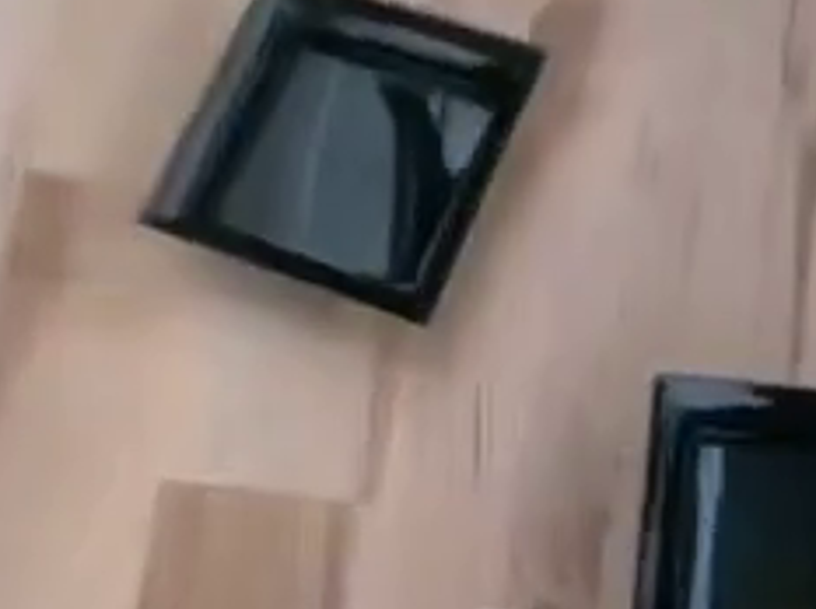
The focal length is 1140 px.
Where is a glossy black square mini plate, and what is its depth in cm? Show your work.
Pixel: (344, 134)
Edge pixels: (208, 88), (484, 188)
Span in the image = √((484 - 208)² + (188 - 88)²) = 294 px
True span ≈ 6.2 cm
Depth = focal length · true span / span in the image = 1140 · 6.2 / 294 = 24.0 cm
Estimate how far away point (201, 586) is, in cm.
22.0
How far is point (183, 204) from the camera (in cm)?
23.0
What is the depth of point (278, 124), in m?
0.235
